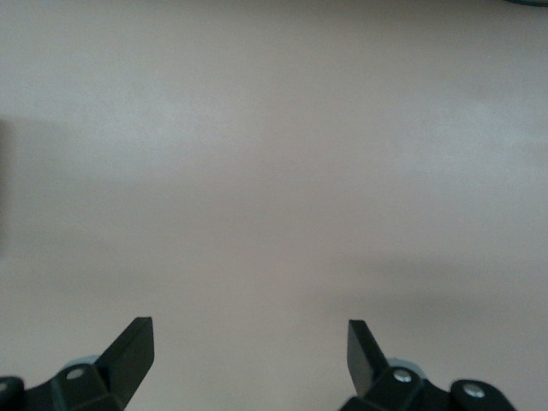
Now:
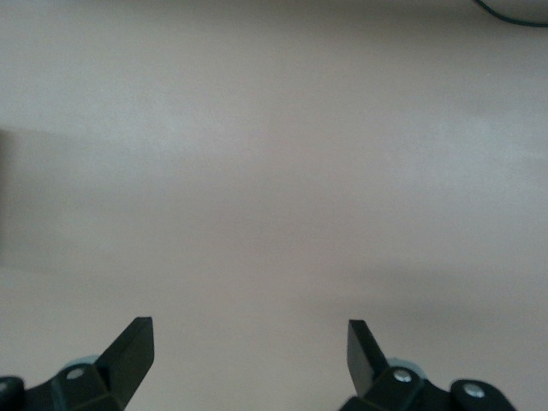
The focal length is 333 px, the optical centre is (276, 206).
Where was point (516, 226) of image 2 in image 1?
[516, 211]
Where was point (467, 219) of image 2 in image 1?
[466, 204]
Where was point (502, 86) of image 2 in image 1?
[503, 69]
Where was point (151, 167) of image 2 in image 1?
[149, 155]
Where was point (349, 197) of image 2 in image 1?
[348, 183]
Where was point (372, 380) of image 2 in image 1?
on the gripper
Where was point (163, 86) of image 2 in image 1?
[158, 72]
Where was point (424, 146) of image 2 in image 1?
[423, 131]
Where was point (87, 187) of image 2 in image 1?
[85, 176]
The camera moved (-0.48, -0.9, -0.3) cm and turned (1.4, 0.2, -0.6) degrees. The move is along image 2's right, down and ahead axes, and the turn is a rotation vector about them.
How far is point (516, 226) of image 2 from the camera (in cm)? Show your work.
Match in image 1: (516, 211)
Lens distortion: small
Corrected for the turn = (516, 211) rotated by (-1.4, -0.2, 0.6) degrees = (514, 222)
Disparity in y = 222 - 226 = -4 px, too small to triangulate
Depth ≈ 57.6 cm
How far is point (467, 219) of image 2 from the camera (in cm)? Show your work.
Match in image 1: (466, 204)
Lens distortion: small
Corrected for the turn = (466, 204) rotated by (-1.4, -0.2, 0.6) degrees = (464, 214)
Disparity in y = 214 - 219 = -5 px, too small to triangulate
Depth ≈ 57.6 cm
